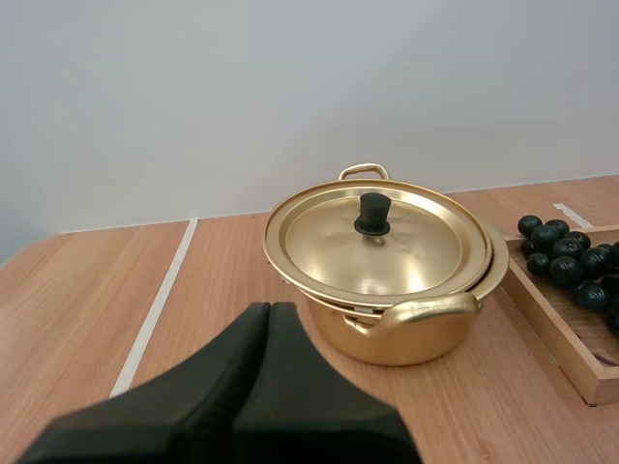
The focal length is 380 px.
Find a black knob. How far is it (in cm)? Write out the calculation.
Location: (372, 214)
Opposite edges: (371, 236), (373, 192)
Span in the image = sqrt((373 - 371)**2 + (236 - 192)**2) = 44 px
True span ~ 3.3 cm
Distance = focal length * true span / span in the image = 380 * 3.3 / 44 = 28.5 cm
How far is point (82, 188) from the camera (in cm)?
47.3
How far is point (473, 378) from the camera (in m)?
0.260
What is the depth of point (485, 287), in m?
0.235
